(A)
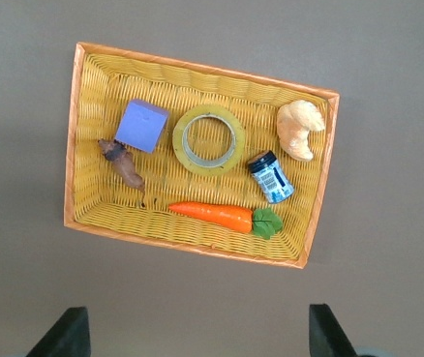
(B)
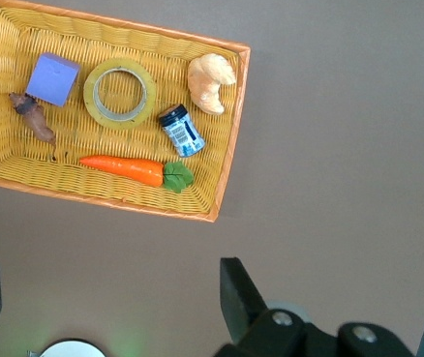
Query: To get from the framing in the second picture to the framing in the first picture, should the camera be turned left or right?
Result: Left.
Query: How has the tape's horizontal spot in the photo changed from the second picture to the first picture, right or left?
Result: Right.
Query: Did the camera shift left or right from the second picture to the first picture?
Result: Left.
